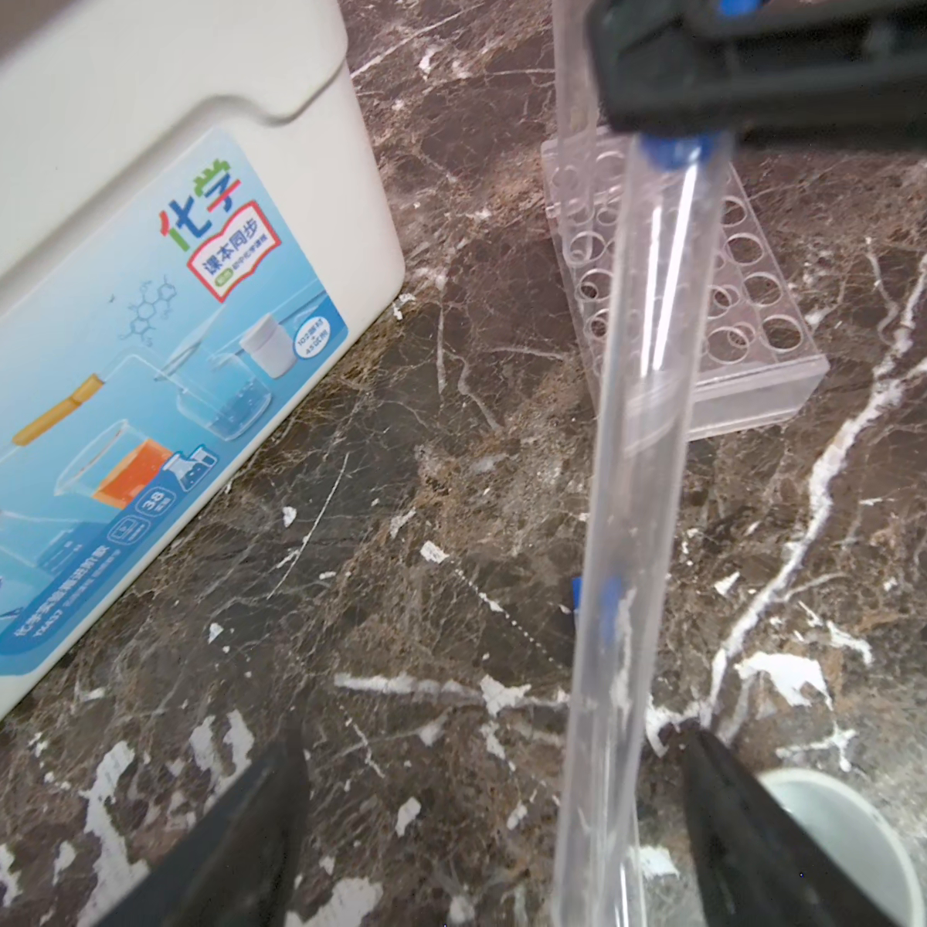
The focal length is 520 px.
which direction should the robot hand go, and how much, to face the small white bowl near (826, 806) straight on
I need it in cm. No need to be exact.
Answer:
9 cm to the right, 5 cm down
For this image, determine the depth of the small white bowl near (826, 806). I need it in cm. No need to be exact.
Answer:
about 14 cm
